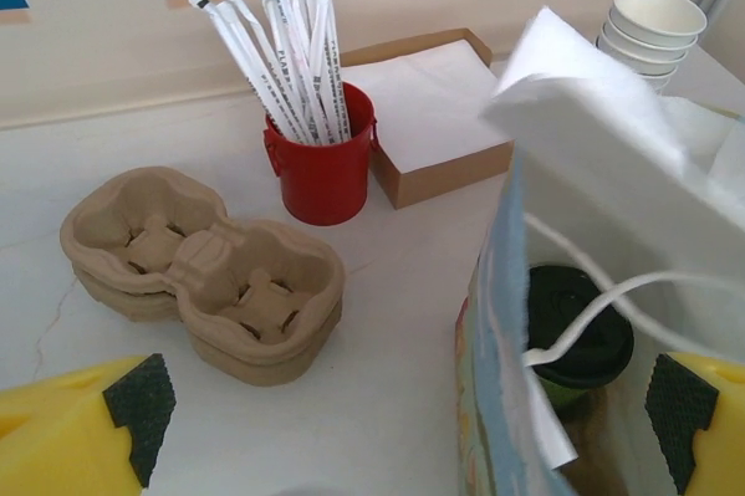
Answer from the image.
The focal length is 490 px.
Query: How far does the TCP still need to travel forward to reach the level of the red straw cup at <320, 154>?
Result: 33.0cm or so.
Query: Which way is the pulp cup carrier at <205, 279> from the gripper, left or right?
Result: From what I can see, left.
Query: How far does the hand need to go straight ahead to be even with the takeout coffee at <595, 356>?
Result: 16.1cm.
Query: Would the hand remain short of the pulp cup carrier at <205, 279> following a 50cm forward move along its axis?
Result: No
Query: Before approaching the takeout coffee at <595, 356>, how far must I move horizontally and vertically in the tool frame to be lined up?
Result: Shift 11.9cm to the right and 14.8cm down.
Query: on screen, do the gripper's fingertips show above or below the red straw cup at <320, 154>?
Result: The gripper's fingertips appear below the red straw cup at <320, 154> in the picture.
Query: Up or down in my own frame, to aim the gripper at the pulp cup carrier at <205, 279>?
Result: You'd move down.
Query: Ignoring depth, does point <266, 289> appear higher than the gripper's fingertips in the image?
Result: Yes.
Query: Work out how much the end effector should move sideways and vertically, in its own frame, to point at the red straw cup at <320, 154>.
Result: Shift 7.2cm to the left and 7.9cm down.
